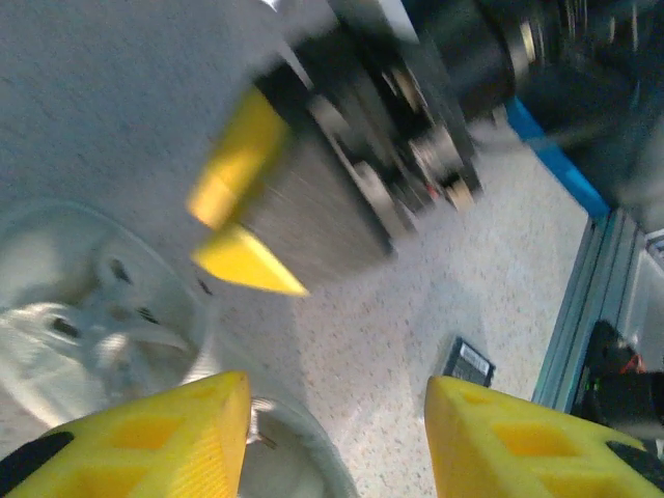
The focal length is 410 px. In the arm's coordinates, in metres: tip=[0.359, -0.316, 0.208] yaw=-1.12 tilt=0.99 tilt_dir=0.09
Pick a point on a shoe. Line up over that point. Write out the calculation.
Shoe: pixel (99, 312)
Where the gripper would land: (190, 416)
Offset right in the image: about -0.060 m
Offset up in the image: about 0.044 m
Image right, in the arm's axes = (cos(yaw), sin(yaw)) = (cos(-1.12), sin(-1.12)) = (0.436, -0.900)
Image up, in the arm's axes = (-sin(yaw), cos(yaw)) = (0.900, 0.436)
Move = offset right * image right + offset up * image up = -0.060 * (0.436, -0.900) + 0.044 * (0.900, 0.436) = (0.013, 0.073) m
Goal = tip + move = (0.359, -0.316) + (0.013, 0.073) = (0.372, -0.243) m
Distance to move = sqrt(0.013^2 + 0.073^2) = 0.074 m
Lined up before moving (within 0.02 m)? 0.074 >= 0.02, so no
